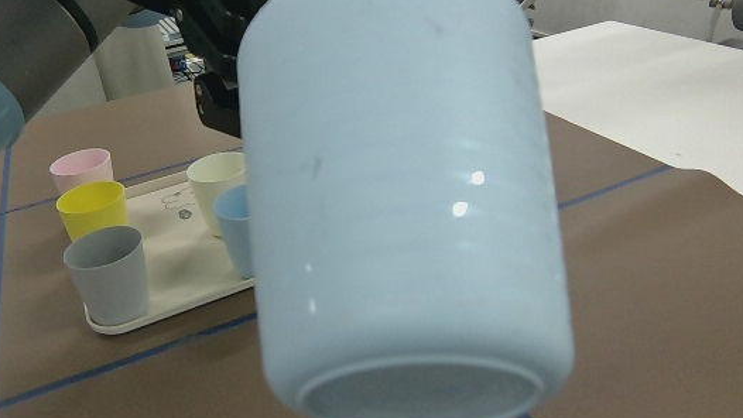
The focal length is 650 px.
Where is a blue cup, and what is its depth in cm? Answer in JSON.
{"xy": [232, 211], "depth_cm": 71.4}
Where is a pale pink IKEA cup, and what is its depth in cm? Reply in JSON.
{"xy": [81, 167], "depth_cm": 87.6}
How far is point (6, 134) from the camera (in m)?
0.374
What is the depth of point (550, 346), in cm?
12.8
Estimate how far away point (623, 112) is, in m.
1.211
